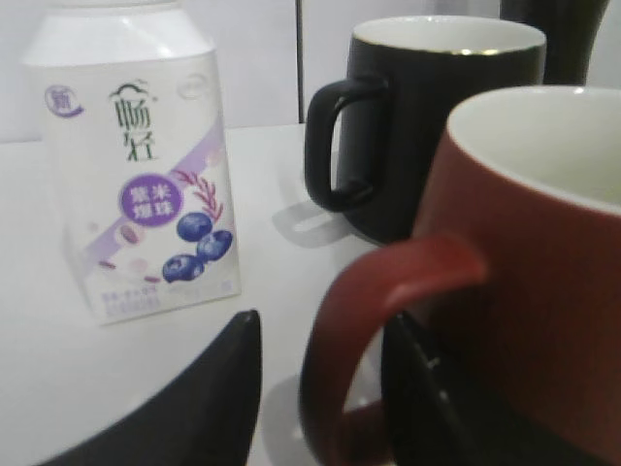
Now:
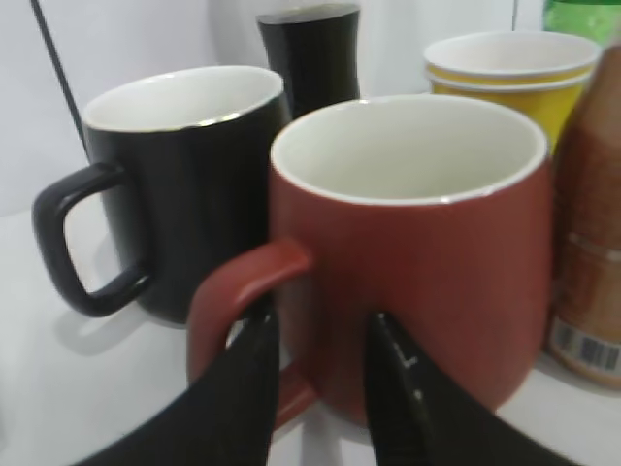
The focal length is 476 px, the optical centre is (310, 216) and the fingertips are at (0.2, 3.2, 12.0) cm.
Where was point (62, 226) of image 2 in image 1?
[333, 125]
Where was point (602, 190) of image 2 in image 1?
out of view
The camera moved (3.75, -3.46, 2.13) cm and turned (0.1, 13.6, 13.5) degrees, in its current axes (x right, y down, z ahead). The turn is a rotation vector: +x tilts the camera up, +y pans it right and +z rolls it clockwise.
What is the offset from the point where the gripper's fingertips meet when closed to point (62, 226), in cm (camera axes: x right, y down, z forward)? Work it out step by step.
In image 1: (333, 125)
Lens distortion: small
Without the rotation = (333, 125) rotated by (-0.1, -13.6, -13.5) degrees = (197, 134)
Parallax in x = 197 - 62 = 135 px
Pixels from centre = 197 - 310 = -113 px
Depth = (focal length × move right - pixels from centre × move ahead) / parallax = (476 × 3.75 - (-113) × 2.13) / 135 = (1785 - (-240.69)) / 135 = 2025.69 / 135 = 15.0 cm
Right of the camera = (x - centre x) × depth / focal length = (62 - 310) × 15.0 / 476 = -7.8 cm
Down from the camera = (y - centre y) × depth / focal length = (226 - 216) × 15.0 / 476 = 0.3 cm
Offset = (right, down, depth) - fingertips = (-7.8, 0.3, 15.0) - (0.2, 3.2, 12.0) = (-8.0, -2.9, 3.0) cm
Would closing now pinch that exact spot? no
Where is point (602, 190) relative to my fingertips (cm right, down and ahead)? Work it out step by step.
In image 1: out of view, so can't triangulate
Estimated depth ≈ 13.6 cm
Right of the camera = (x - centre x) × depth / focal length = (602 - 310) × 13.6 / 476 = 8.3 cm
Down from the camera = (y - centre y) × depth / focal length = (190 - 216) × 13.6 / 476 = -0.7 cm
Offset = (right, down, depth) - fingertips = (8.3, -0.7, 13.6) - (0.2, 3.2, 12.0) = (8.1, -3.9, 1.6) cm
Would closing now pinch that exact spot? no
